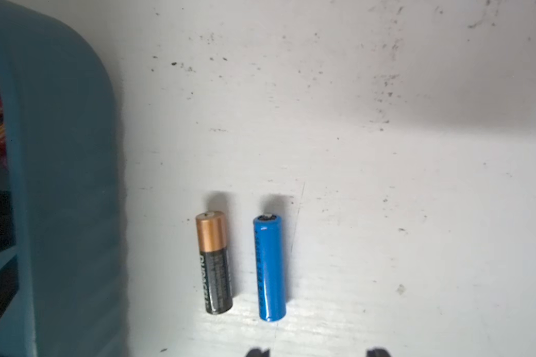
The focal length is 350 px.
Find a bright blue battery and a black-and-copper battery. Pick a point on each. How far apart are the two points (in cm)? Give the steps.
Bright blue battery: at (268, 244), depth ≈ 16.4 cm
Black-and-copper battery: at (210, 221), depth ≈ 16.8 cm
Difference in the image plane ≈ 3.0 cm
Depth difference = 16.8 − 16.4 = 0.4 cm
Total distance = √(difference in the image plane² + depth difference²) = √(3.0² + 0.4²) = 3.0 cm
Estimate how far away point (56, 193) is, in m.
0.133
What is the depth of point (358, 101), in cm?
15.8
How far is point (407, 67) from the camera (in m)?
0.153
